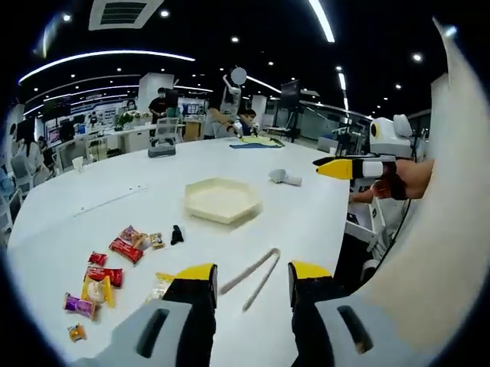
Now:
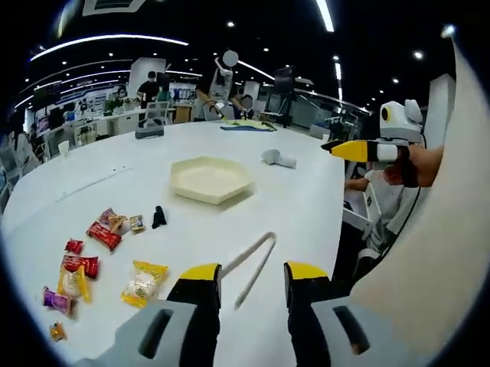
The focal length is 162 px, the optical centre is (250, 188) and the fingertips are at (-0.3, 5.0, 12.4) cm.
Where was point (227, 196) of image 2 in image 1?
[237, 216]
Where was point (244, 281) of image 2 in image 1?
[251, 290]
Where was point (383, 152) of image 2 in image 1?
[368, 169]
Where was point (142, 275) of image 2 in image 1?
[164, 284]
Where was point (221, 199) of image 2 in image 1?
[232, 218]
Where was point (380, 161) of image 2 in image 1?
[366, 178]
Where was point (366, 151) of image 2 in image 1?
[351, 168]
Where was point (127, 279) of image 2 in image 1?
[150, 287]
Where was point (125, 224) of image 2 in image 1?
[145, 241]
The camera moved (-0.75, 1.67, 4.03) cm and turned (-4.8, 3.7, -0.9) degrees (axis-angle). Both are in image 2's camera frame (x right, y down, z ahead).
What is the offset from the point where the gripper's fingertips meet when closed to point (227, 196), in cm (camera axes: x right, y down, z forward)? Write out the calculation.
Same point in image 1: (237, 216)
Lens distortion: small
Without the rotation = (237, 216) rotated by (4.8, -3.7, 0.9) degrees = (226, 202)
Shift in y = 202 - 196 = 6 px, too small to triangulate
Depth: about 32.6 cm
Right of the camera = (x - centre x) * depth / focal length = (227 - 250) * 32.6 / 162 = -4.6 cm
Down from the camera = (y - centre y) * depth / focal length = (196 - 188) * 32.6 / 162 = 1.6 cm
From the fingertips = (right, down, depth) - fingertips = (-4.6, 1.6, 32.6) - (-0.3, 5.0, 12.4) = (-4.3, -3.4, 20.2) cm
Between the fingers? no
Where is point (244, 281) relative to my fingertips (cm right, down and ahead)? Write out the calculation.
Same point in image 1: (251, 290)
Lens distortion: too large to triangulate
Depth: about 19.1 cm
Right of the camera: about -0.7 cm
Down from the camera: about 12.5 cm
From the fingertips = (right, down, depth) - fingertips = (-0.7, 12.5, 19.1) - (-0.3, 5.0, 12.4) = (-0.4, 7.5, 6.7) cm
Between the fingers? no
